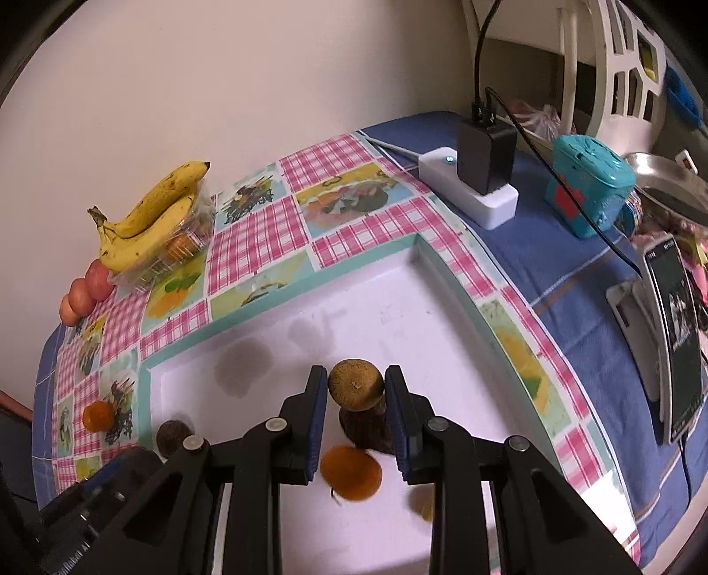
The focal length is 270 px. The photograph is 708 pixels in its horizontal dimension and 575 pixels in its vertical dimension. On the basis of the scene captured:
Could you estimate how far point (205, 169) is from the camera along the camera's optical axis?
0.282 m

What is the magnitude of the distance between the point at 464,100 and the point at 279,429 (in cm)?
59.1

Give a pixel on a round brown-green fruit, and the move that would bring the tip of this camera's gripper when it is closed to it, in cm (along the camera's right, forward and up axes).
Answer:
(355,384), offset (0.0, -1.4, 0.1)

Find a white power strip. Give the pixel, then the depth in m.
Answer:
[467,192], 0.222 m

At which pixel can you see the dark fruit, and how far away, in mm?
(365, 427), 139 mm

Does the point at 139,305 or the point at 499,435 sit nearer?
the point at 499,435

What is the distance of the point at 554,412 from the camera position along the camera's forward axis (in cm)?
13.5

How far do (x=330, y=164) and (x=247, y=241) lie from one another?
0.535 ft

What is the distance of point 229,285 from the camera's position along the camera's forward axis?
0.838 ft

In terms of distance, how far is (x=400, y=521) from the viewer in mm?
125

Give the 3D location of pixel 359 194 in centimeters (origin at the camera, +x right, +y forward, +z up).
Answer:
(0.8, 28.1, 12.0)

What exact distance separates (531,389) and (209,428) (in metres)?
0.247

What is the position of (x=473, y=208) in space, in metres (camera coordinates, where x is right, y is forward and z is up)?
(0.113, 0.225, 0.089)

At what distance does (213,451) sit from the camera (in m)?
0.069

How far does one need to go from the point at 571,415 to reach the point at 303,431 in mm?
178

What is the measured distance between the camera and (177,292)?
281 mm

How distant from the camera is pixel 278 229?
282 mm

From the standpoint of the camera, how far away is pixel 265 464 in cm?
6.0

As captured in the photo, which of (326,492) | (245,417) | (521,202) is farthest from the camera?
(521,202)

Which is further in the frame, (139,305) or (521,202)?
(139,305)
